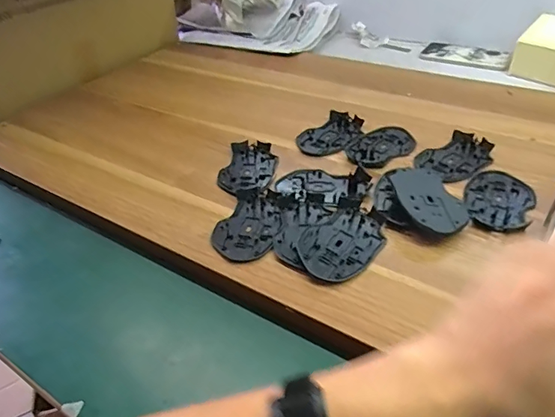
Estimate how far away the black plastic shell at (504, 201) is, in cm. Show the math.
Edge pixels: (463, 201), (537, 201)
True span ~ 8.6 cm
Apparent span = 537 - 463 = 74 px
Focal length ~ 460 px
Depth = focal length * true span / apparent span = 460 * 8.6 / 74 = 53.5 cm
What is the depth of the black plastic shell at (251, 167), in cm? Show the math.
Edge pixels: (218, 171), (275, 171)
True span ~ 7.7 cm
Apparent span = 275 - 218 = 57 px
Depth = focal length * true span / apparent span = 460 * 7.7 / 57 = 62.1 cm
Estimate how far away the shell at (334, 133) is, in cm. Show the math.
Edge pixels: (303, 154), (356, 115)
True span ~ 9.7 cm
Apparent span = sqrt((356 - 303)**2 + (154 - 115)**2) = 66 px
Depth = focal length * true span / apparent span = 460 * 9.7 / 66 = 67.6 cm
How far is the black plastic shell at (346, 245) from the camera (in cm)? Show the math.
Edge pixels: (307, 272), (374, 217)
True span ~ 9.3 cm
Apparent span = sqrt((374 - 307)**2 + (272 - 217)**2) = 87 px
Depth = focal length * true span / apparent span = 460 * 9.3 / 87 = 49.2 cm
